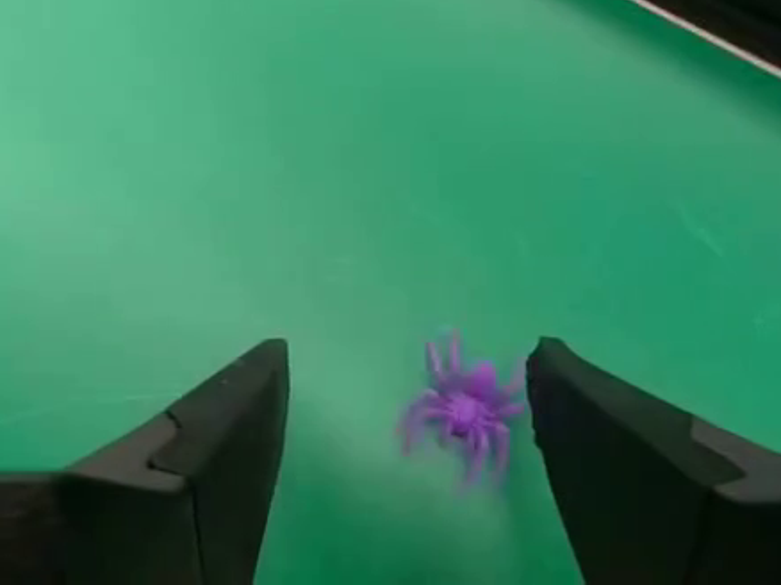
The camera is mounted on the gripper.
Compared with the jaws, the purple spider is off to the right.
Projected onto the approach axis, the distance from the fingertips to the purple spider comes to 0.9 centimeters.
To bring the jaws onto the purple spider vertically in the wrist view, the gripper should travel 1.7 centimeters down.
